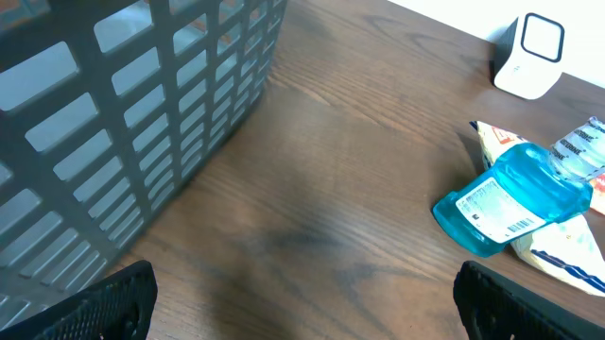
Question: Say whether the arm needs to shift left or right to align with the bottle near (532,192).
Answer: For the bottle near (532,192), it's right.

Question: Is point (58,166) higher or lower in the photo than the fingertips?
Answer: In the photo, point (58,166) appears higher than the fingertips.

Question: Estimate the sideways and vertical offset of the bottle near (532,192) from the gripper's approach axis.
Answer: You'd move 0.192 m right and 0.057 m down.

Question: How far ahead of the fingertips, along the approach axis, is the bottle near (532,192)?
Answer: Roughly 0.152 m ahead of the tips.

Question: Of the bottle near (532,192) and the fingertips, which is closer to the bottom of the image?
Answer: The fingertips are nearer the bottom of the image than the bottle near (532,192).

